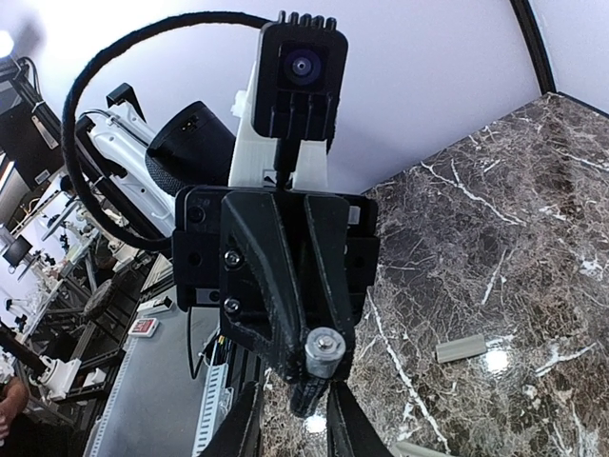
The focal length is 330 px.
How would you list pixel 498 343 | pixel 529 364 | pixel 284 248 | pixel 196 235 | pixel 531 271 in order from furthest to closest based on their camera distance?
pixel 531 271, pixel 498 343, pixel 529 364, pixel 196 235, pixel 284 248

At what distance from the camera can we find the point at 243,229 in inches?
4.41

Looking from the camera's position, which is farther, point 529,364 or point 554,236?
point 554,236

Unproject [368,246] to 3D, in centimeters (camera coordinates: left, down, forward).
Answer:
(-3.8, 0.9, 16.6)

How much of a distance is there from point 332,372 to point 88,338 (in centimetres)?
331.5

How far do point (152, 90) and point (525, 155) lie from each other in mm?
710

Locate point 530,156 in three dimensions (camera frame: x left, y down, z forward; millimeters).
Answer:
(-390, -120, 435)

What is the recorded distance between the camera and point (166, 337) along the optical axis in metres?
0.697

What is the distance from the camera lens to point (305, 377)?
7.8cm

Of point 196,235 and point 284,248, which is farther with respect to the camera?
point 196,235

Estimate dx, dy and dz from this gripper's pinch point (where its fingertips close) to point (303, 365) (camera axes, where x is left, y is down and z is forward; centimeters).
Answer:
(-0.2, -1.8, -1.7)

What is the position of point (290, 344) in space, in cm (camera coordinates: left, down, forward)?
(0.1, 2.9, 7.8)

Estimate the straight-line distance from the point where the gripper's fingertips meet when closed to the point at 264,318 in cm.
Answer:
4.2

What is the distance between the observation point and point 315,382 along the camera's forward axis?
78 millimetres

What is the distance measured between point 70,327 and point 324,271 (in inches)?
138.55

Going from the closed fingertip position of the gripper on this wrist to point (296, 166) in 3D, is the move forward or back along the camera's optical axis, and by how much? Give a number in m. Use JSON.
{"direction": "forward", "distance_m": 0.065}

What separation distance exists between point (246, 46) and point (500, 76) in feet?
1.751

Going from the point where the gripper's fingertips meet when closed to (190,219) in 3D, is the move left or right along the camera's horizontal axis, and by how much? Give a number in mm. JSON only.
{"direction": "left", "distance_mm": 49}

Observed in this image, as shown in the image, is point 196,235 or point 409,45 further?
point 409,45

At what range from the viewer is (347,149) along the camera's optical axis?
2.155 feet

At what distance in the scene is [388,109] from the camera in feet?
1.999

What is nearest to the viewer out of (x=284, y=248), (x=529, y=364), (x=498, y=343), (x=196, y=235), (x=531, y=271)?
(x=284, y=248)

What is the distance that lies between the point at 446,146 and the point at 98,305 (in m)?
1.995

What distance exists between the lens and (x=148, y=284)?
3.357 ft

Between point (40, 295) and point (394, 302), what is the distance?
11.004 feet

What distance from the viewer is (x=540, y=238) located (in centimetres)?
33.5

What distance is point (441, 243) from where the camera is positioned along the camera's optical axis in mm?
442
